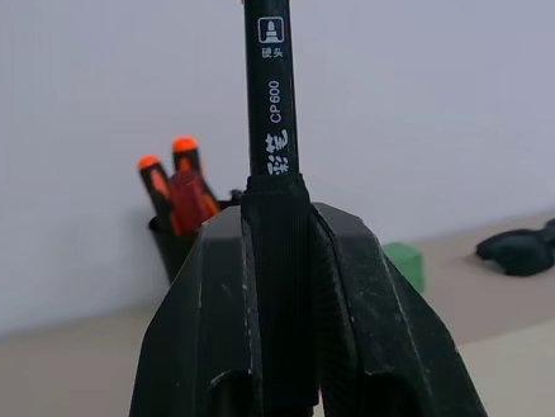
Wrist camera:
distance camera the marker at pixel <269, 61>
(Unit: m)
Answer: 0.096
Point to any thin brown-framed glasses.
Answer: no thin brown-framed glasses visible
